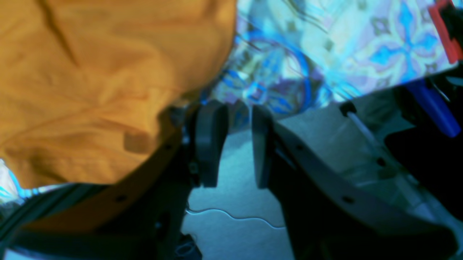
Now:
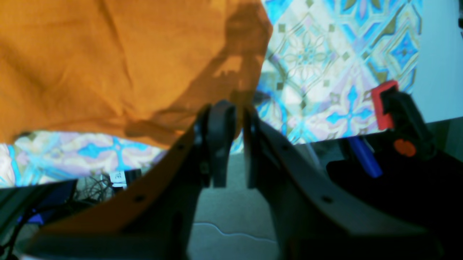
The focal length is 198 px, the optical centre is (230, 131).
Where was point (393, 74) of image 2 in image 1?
out of view
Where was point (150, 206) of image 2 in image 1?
on the gripper
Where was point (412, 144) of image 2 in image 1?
out of view
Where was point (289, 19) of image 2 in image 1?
out of view
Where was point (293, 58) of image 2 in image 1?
out of view
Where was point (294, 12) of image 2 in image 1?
out of view
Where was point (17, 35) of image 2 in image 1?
out of view
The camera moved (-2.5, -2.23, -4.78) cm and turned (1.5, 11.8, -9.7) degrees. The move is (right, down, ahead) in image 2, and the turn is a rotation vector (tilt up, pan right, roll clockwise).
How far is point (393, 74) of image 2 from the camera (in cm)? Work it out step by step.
Same point in image 1: out of view, so can't triangulate
Depth by eye ~ 23.2 cm
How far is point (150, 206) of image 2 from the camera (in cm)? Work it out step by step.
Same point in image 1: it moves with the camera, so can't triangulate
Depth by eye ~ 5.5 cm
